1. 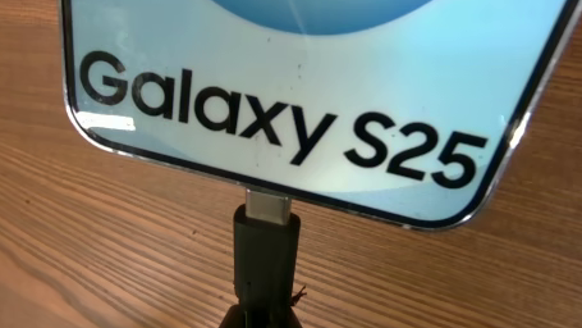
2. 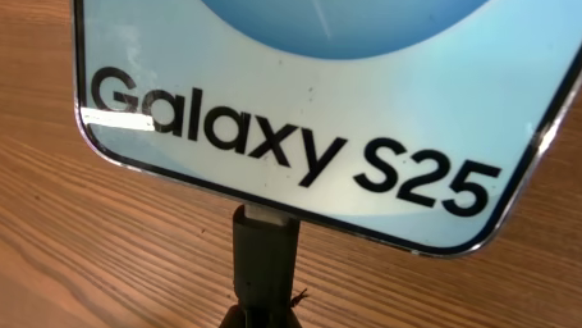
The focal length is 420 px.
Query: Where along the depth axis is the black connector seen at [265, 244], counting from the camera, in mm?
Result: About 79 millimetres
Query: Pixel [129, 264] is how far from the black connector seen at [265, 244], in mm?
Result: About 313 millimetres
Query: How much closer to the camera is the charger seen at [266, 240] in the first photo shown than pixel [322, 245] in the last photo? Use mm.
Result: 195 millimetres
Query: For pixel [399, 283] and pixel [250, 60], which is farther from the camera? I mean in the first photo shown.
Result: Pixel [399, 283]
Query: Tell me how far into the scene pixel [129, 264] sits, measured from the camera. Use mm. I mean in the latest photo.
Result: About 351 millimetres
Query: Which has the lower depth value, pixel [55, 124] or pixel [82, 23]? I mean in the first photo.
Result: Pixel [82, 23]
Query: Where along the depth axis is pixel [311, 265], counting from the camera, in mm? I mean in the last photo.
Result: About 283 millimetres
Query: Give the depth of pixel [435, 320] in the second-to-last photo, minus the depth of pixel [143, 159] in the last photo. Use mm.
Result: 184 millimetres
